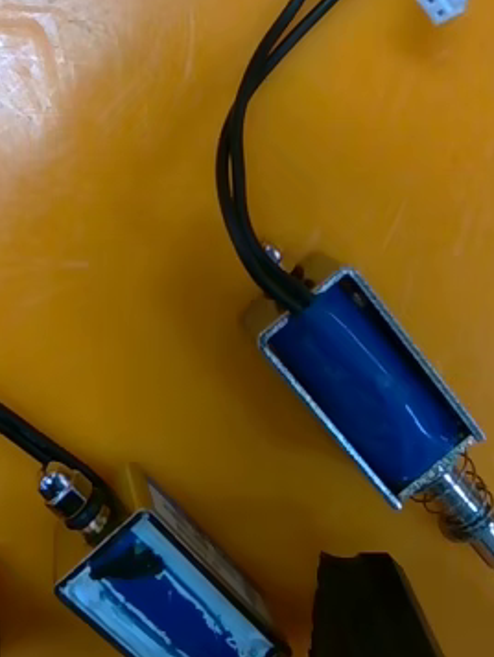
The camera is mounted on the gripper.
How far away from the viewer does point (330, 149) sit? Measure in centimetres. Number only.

9.9

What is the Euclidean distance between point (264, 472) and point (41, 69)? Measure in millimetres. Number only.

65

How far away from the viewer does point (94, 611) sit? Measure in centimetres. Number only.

9.2

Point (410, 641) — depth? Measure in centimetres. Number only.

9.1

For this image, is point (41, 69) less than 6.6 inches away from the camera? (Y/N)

Y

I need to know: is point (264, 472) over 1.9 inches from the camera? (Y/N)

Y

